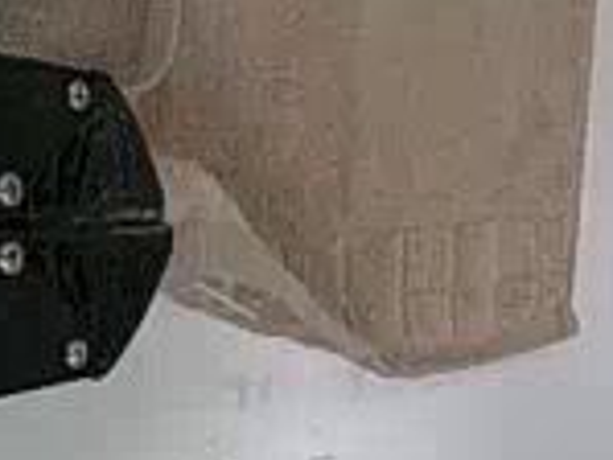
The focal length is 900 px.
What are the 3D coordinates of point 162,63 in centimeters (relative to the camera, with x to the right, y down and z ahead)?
(-4.6, -5.5, 30.5)

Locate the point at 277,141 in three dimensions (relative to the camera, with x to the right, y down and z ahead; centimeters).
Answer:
(-0.9, -3.3, 33.6)

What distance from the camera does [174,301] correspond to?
32.9cm

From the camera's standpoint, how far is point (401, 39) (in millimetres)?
359

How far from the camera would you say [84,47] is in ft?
0.952

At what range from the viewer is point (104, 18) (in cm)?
29.1

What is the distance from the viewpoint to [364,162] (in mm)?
362

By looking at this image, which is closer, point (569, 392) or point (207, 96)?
point (207, 96)

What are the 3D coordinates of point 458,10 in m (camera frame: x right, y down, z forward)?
(0.065, -0.094, 0.374)

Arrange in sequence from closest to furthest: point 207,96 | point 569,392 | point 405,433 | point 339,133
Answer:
point 207,96
point 339,133
point 405,433
point 569,392

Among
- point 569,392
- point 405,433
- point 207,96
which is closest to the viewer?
point 207,96

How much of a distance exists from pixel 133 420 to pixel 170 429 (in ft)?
0.049

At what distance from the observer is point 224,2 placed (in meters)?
0.312

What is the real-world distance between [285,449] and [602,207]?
0.215 m

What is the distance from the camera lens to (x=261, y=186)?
33.7 centimetres

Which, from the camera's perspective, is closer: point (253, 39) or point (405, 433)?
point (253, 39)

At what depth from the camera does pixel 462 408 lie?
0.431 metres

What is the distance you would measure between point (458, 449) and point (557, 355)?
0.079 meters

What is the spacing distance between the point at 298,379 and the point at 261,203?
7.8 centimetres

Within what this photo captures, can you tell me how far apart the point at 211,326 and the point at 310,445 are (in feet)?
0.251

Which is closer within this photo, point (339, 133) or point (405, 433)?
point (339, 133)

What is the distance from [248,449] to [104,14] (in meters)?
0.173

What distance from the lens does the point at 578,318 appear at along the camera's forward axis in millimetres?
470
